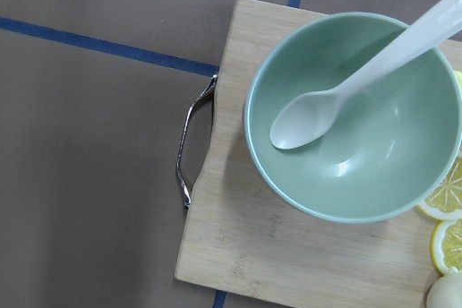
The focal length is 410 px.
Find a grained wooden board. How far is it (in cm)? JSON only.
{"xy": [252, 245], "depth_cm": 34.6}
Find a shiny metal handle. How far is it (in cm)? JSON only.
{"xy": [206, 95], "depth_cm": 35.2}
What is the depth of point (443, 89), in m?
0.273
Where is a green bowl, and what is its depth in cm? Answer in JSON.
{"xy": [391, 146], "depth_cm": 30.5}
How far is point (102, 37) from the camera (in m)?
0.356
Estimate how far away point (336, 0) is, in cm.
34.5
